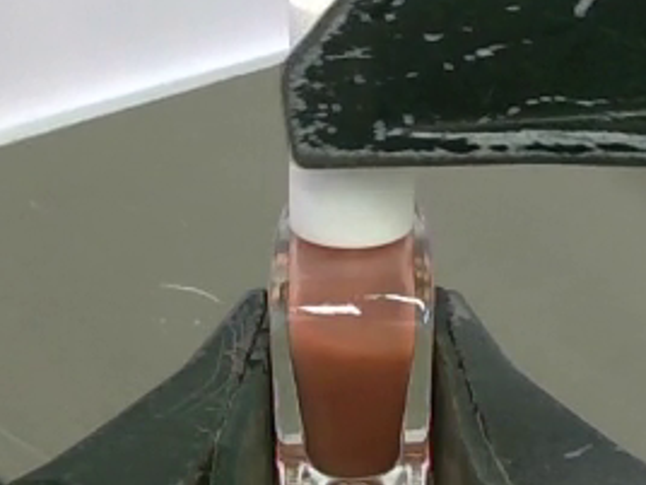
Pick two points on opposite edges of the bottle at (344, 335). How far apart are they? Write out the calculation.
Actual size ≈ 2.1 cm
Edge pixels: (271, 335), (432, 335)
Size in pixels = 432 − 271 = 161 px
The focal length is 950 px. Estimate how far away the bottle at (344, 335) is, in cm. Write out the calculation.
Distance = focal length × actual size ÷ size in pixels = 950 × 2.1 ÷ 161 = 12.4 cm
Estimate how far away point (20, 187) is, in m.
0.673
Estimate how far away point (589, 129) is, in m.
0.096
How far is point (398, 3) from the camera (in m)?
0.098
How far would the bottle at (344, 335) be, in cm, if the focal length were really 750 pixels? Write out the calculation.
Distance = focal length × actual size ÷ size in pixels = 750 × 2.1 ÷ 161 = 9.8 cm
